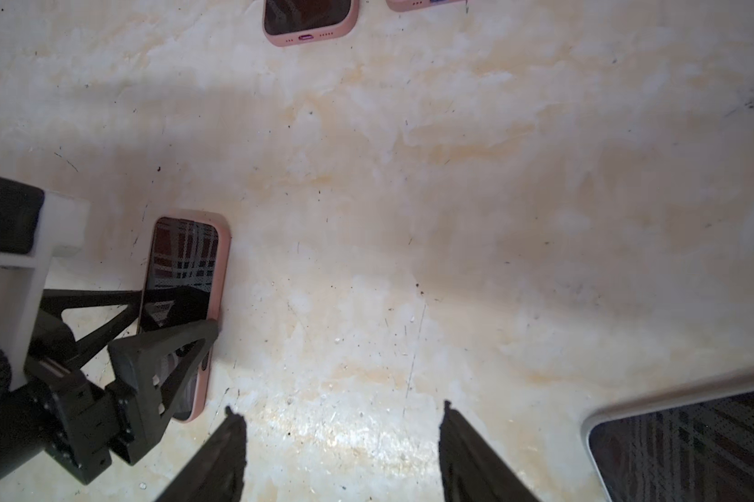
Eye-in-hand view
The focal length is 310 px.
What left/right and up/down correction puts the pink phone case @ (337, 30) dead ahead of the jaws?
Answer:
0.0 cm left and 12.9 cm up
The pink phone case @ (337, 30): still ahead of the fingertips after they advance 30 cm in the direction they face?
Answer:
No
